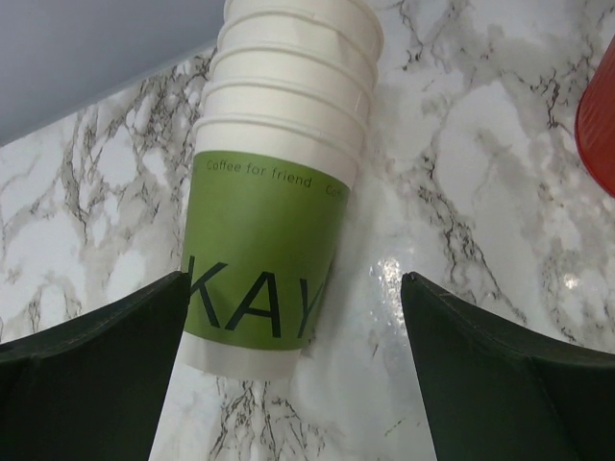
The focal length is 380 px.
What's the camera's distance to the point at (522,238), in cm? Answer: 18.8
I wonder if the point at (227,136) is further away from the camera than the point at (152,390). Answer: yes
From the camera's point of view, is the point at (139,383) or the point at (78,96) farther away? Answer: point at (78,96)
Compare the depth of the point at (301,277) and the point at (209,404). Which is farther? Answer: point at (209,404)
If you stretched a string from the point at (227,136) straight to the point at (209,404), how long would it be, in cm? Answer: 15.6
